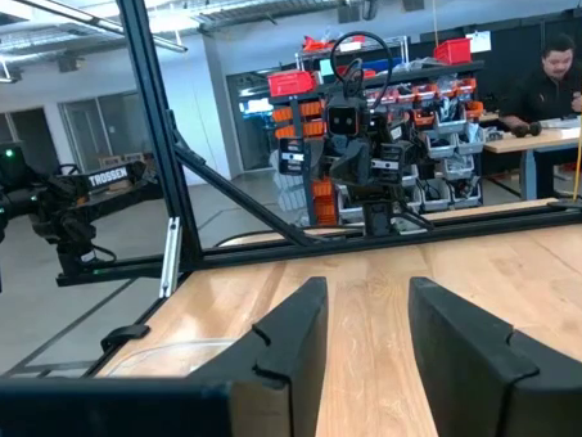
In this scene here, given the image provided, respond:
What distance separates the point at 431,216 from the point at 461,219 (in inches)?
3.09

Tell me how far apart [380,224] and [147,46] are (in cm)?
49.6

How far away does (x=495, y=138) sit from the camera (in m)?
2.53

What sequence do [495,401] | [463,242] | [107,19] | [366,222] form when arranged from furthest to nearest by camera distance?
[107,19], [366,222], [463,242], [495,401]

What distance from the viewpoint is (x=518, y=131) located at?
244.8 cm

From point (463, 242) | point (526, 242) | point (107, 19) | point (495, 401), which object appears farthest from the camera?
point (107, 19)

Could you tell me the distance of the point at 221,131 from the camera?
5386mm

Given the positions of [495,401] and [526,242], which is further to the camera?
[526,242]

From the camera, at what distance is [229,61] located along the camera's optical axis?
5267 mm

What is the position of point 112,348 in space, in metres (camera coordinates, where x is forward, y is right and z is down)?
(0.549, -0.227, 0.167)

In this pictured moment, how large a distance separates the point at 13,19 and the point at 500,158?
505.0 centimetres

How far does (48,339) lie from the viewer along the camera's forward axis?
2.63 m

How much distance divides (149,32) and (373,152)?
1.422ft

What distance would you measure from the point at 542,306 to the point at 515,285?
59mm

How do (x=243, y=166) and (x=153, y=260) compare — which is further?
(x=243, y=166)

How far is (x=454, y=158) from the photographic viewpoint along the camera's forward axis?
7.876 ft

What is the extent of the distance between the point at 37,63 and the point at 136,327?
228.74 inches

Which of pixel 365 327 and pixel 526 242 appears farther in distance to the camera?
pixel 526 242

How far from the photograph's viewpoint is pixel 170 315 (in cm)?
61.5

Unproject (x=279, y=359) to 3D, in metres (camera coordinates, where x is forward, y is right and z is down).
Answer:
(0.064, -0.002, 0.022)

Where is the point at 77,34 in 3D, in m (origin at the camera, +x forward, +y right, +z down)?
(5.049, -2.470, -2.146)

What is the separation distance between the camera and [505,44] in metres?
4.22

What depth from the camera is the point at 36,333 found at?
9.065 feet
